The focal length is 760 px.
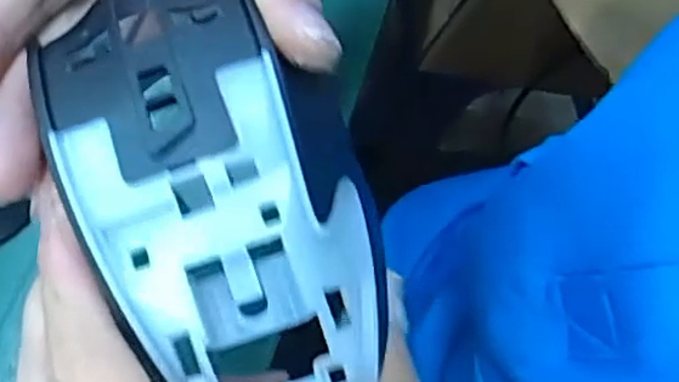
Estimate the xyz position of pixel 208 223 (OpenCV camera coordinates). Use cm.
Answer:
(-2.7, 0.7, 15.7)

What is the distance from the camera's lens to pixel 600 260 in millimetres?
272

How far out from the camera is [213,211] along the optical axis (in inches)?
6.18

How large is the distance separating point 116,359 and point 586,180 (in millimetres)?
187

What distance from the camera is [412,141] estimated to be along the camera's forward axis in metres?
0.87

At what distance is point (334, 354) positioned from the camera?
0.17m

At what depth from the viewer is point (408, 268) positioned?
468 millimetres

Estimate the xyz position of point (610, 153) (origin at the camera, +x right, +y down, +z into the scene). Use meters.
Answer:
(0.087, -0.014, 0.280)

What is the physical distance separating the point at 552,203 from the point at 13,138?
19.3 centimetres

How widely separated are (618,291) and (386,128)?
2.001ft

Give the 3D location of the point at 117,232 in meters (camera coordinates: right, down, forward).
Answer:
(-0.046, 0.009, 0.154)

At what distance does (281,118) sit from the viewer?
0.16 m

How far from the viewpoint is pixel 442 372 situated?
0.42 meters

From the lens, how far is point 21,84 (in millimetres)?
176

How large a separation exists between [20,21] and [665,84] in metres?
0.21

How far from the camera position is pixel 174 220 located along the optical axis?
156 millimetres
